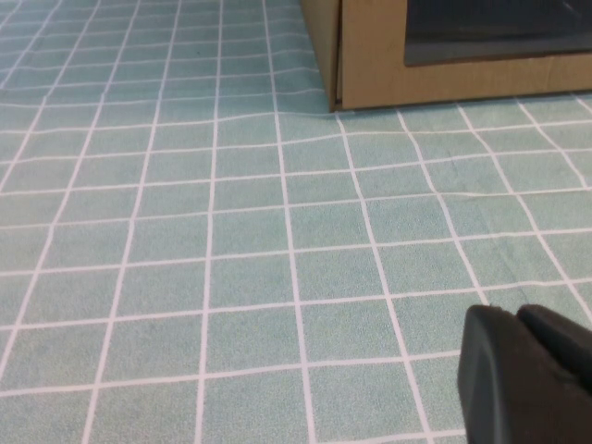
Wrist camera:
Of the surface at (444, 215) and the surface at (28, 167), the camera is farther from the surface at (28, 167).
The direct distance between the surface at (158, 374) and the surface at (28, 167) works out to 20.8 cm.
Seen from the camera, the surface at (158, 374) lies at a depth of 25.9 cm.
